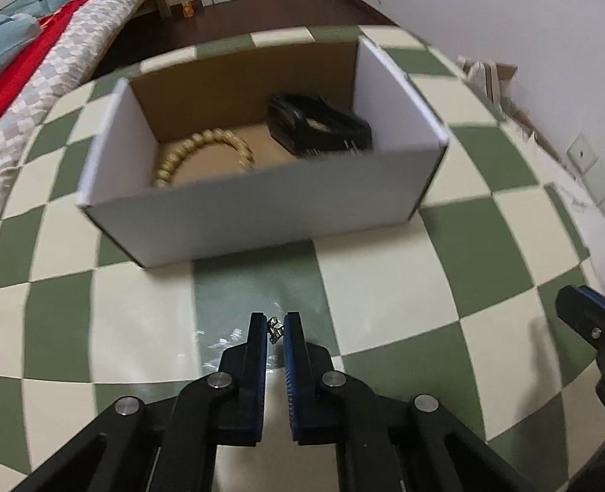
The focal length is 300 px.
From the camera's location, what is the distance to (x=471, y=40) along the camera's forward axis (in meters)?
0.764

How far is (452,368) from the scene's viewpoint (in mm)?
148

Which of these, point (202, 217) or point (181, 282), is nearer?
point (202, 217)

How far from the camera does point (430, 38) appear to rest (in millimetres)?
986

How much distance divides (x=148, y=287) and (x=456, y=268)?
0.198m

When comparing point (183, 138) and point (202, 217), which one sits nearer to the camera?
point (202, 217)

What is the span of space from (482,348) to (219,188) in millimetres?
174

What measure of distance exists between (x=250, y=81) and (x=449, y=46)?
116.9cm

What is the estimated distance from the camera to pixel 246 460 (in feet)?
0.410

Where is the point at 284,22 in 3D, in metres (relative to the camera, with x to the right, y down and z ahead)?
(-0.064, -1.225, 1.303)

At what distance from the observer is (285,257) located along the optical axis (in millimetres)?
179

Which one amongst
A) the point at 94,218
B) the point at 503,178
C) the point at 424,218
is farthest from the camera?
the point at 503,178

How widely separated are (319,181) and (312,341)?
0.084 meters

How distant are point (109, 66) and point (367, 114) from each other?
1.735 m

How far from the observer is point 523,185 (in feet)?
0.691

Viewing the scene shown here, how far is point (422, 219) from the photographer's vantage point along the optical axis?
0.192 meters

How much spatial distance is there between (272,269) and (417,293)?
3.51 inches

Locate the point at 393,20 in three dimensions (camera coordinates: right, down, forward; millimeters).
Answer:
(512, -1173, 1189)

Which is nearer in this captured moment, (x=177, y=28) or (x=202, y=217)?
(x=202, y=217)

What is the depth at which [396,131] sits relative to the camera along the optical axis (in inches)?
6.88

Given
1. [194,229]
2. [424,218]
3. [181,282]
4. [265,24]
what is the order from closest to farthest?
[194,229] → [181,282] → [424,218] → [265,24]

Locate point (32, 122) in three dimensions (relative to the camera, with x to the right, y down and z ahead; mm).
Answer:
(-420, -198, 294)

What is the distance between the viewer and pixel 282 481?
12.0 centimetres
